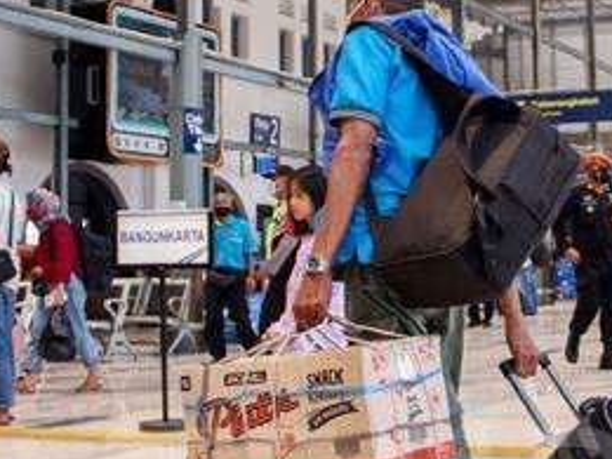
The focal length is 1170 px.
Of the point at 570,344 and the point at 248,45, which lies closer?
the point at 570,344

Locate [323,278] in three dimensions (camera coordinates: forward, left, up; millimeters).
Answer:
(2234, -35, -94)

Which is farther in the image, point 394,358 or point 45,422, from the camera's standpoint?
point 45,422

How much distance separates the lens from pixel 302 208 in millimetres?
6489

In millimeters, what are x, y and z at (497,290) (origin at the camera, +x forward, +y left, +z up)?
(2200, -364, -117)

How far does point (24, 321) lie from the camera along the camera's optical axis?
32.3 feet

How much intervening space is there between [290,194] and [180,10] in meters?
6.61

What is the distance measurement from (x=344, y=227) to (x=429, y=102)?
1.11ft

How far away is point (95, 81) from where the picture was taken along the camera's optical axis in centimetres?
1660

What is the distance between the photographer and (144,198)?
60.3 feet

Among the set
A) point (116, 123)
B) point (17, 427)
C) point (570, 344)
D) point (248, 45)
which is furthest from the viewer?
point (248, 45)

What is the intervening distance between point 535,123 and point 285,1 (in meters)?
20.3

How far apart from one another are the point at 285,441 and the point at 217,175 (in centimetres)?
1754

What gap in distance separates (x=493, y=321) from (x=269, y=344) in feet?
51.8

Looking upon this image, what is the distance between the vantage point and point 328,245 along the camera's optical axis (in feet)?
7.43

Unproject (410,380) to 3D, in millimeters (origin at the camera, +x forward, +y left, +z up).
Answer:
(2065, -186, -266)

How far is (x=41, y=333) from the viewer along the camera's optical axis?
377 inches

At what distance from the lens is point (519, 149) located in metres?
2.20

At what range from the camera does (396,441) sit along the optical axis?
200 cm

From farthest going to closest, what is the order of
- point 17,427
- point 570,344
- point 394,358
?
point 570,344 > point 17,427 > point 394,358

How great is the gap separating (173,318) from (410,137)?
37.8ft

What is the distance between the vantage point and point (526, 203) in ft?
7.13

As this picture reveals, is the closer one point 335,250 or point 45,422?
point 335,250
